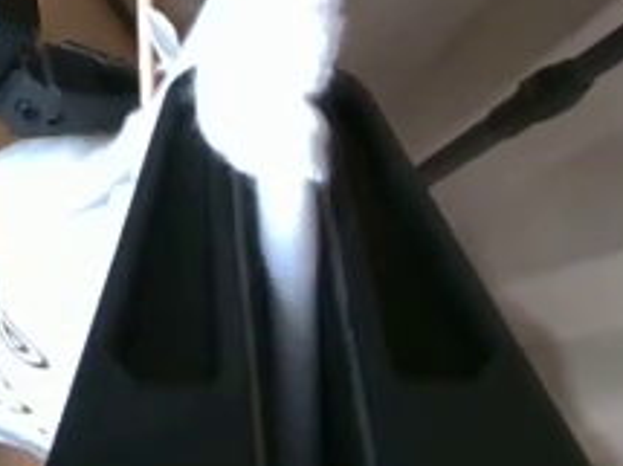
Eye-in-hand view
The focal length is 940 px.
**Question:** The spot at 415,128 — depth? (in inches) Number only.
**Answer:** 48.1

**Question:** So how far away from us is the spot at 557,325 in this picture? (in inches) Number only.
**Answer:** 48.4

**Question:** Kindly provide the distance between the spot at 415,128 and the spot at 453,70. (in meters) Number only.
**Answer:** 0.118

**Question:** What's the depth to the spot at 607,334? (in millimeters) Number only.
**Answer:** 1161

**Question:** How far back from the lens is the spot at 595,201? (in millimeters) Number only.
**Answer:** 1074

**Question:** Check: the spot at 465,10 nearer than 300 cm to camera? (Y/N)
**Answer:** Y

